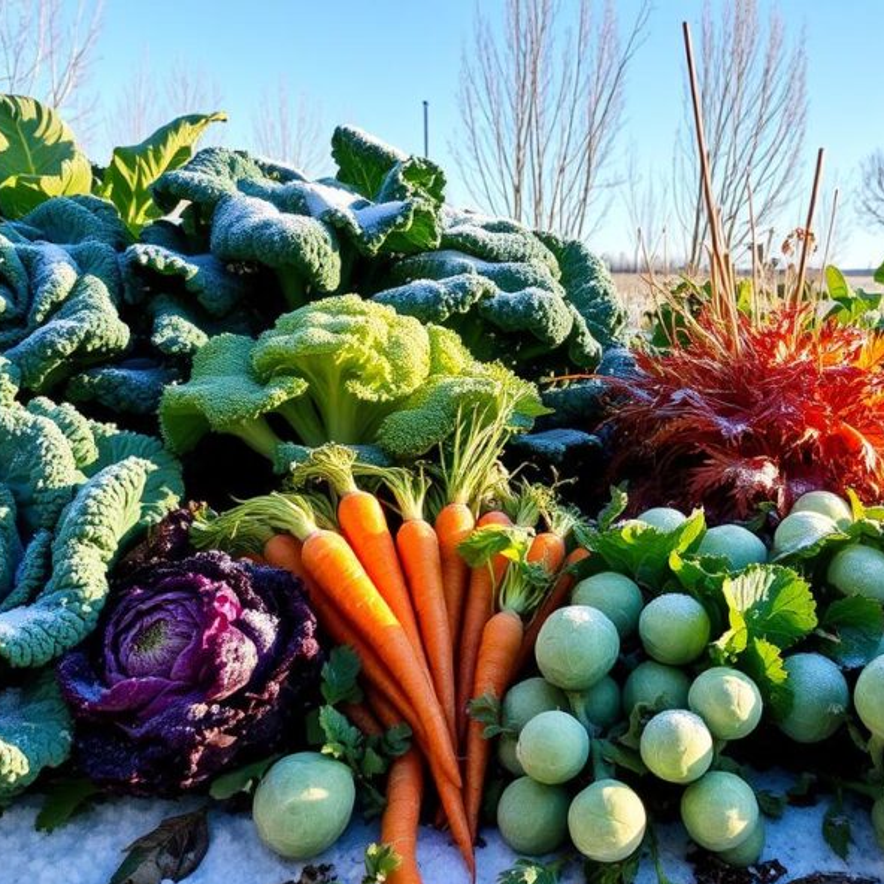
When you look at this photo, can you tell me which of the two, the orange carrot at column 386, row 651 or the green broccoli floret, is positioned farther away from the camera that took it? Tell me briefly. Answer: The green broccoli floret, I'd say.
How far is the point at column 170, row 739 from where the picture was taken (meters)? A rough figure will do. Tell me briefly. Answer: 0.47 meters, roughly.
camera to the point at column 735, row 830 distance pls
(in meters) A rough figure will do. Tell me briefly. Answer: It's 0.45 meters away.
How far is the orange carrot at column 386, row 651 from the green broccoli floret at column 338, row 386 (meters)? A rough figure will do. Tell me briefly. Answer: About 0.20 meters apart.
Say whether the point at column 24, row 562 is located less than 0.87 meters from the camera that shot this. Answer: yes
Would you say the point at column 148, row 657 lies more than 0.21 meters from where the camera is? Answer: yes
